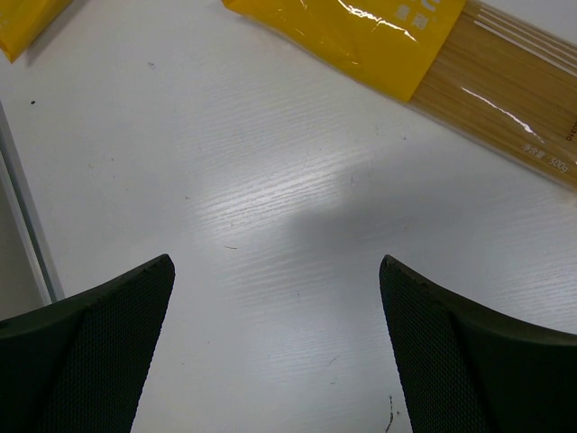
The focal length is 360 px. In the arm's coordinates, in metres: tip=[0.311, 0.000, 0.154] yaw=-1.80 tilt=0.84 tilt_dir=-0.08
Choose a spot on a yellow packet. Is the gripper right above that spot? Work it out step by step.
Yellow packet: at (24, 18)
Where the gripper would land: (310, 231)
Gap right in the picture ≈ -0.235 m
Gap up in the picture ≈ 0.174 m
Picture right, in the arm's axes = (cos(yaw), sin(yaw)) = (cos(-1.80), sin(-1.80)) = (-0.227, -0.974)
Picture up, in the arm's axes = (-sin(yaw), cos(yaw)) = (0.974, -0.227)
Move = gap right · picture right + gap up · picture up = -0.235 · (-0.227, -0.974) + 0.174 · (0.974, -0.227) = (0.223, 0.189) m
Goal = tip + move = (0.311, 0.000) + (0.223, 0.189) = (0.534, 0.189) m
Distance to move = √(0.223² + 0.189²) = 0.292 m
Lined up (within 0.02 m)? 0.292 ≥ 0.02, so no
